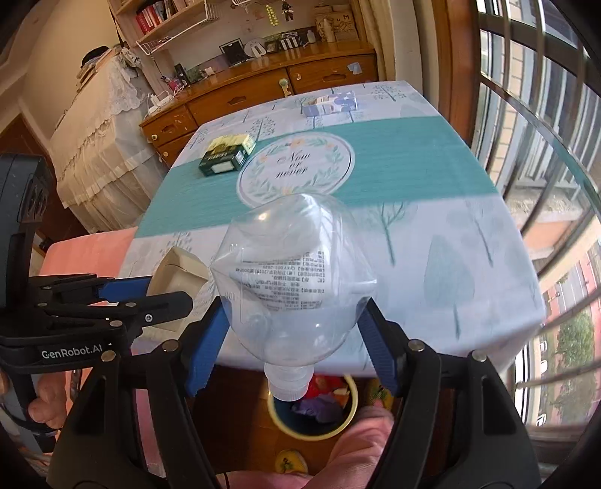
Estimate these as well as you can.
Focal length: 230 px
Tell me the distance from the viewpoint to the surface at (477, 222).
8.5 inches
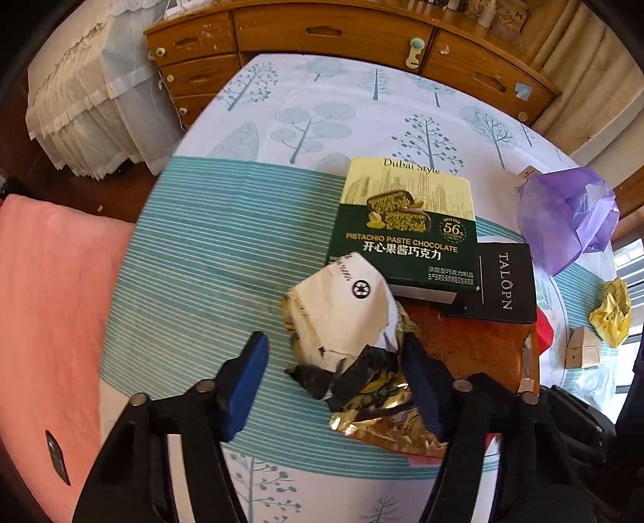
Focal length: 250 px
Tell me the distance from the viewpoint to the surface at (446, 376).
3.1 inches
